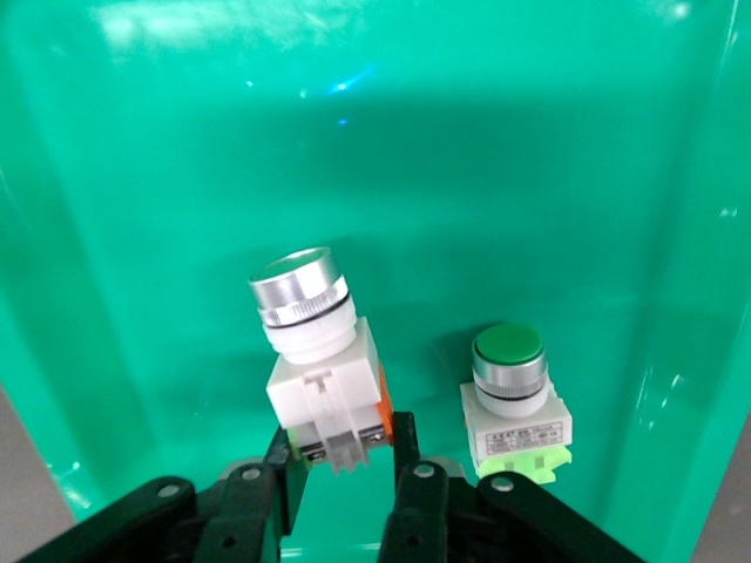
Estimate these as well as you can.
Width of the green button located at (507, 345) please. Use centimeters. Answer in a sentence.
The width across the green button located at (507, 345) works out to 2.4 cm.
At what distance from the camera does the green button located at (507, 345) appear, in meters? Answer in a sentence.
The green button located at (507, 345) lies at roughly 0.169 m from the camera.
